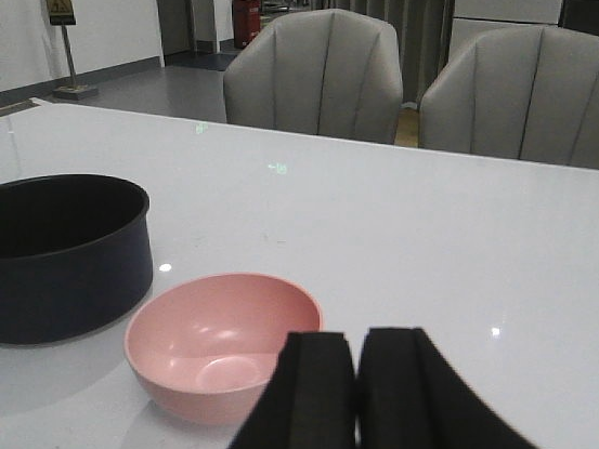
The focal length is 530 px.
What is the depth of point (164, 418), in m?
0.37
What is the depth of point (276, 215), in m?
0.66
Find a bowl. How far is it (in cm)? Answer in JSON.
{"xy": [206, 342], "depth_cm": 41.1}
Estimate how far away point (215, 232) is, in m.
0.62
